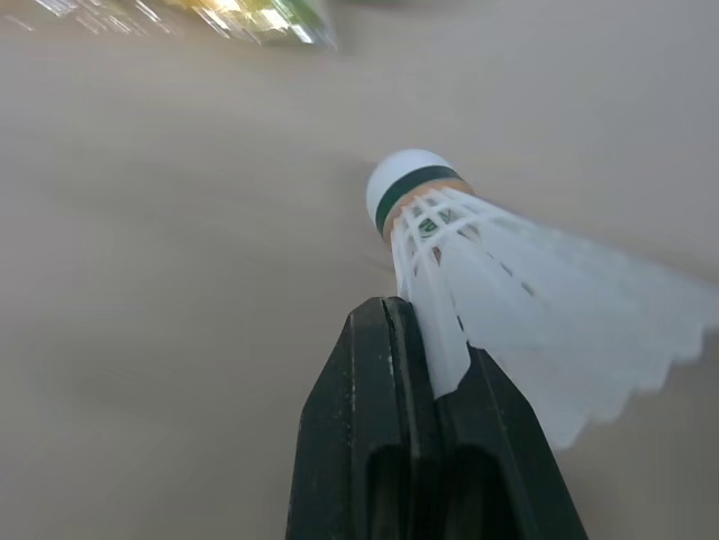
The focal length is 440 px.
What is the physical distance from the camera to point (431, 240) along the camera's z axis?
0.316ft

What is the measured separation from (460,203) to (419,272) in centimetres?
2.6

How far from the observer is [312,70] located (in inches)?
7.38

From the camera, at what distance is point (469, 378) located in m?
0.065

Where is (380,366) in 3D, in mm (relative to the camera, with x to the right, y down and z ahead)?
(3, 14, 66)

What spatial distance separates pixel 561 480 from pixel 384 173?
0.287 feet

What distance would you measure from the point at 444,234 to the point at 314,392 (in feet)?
0.157

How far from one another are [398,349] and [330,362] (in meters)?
0.011

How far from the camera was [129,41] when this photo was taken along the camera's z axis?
195mm

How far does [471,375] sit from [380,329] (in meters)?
0.016

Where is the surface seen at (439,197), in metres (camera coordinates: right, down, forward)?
(0.020, -0.018, 0.111)

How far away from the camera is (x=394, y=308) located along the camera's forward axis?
80mm

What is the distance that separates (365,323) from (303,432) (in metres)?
0.021

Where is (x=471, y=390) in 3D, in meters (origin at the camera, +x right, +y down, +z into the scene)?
(0.016, 0.018, 0.064)

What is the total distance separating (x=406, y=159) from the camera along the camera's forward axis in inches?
4.84

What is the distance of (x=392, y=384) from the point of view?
64 mm

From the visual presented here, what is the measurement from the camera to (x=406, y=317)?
0.254 feet

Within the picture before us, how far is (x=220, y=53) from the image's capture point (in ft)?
0.631
